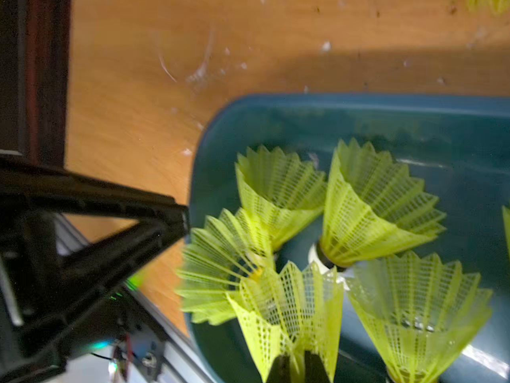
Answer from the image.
Before I do anything, I need to know how wide the motion-blurred shuttlecock at column 281, row 186 is. I need it in cm. Leave out the unit. 5.0
the depth at the motion-blurred shuttlecock at column 281, row 186, in cm? Leave out the unit. 16.8
